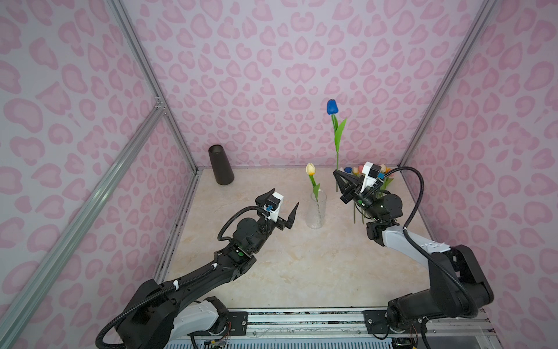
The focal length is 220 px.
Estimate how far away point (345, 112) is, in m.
1.014
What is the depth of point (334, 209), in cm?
105.5
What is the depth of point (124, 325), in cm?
42.3
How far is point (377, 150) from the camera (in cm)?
119.3
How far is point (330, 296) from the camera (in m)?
0.812
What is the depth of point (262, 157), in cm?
121.3
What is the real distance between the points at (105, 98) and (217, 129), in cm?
45.3
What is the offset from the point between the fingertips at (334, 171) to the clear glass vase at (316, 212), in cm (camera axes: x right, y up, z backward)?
-4.0, -16.0, -16.6
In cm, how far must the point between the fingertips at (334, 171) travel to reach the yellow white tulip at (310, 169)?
10.0
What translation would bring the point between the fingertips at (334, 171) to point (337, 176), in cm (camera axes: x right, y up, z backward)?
0.8, -1.9, 0.2
